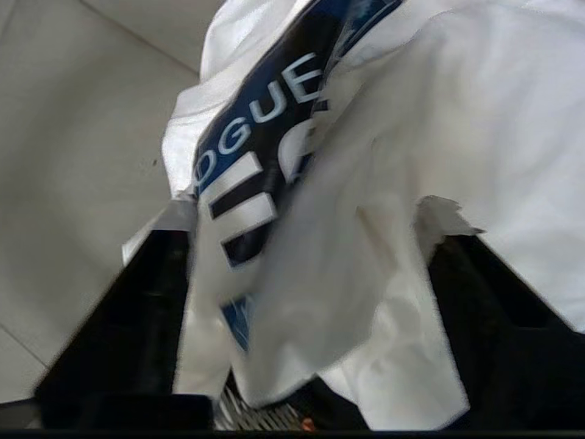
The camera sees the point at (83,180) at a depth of 73.1cm.
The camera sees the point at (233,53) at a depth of 23.5cm.
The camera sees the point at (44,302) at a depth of 79.1cm.
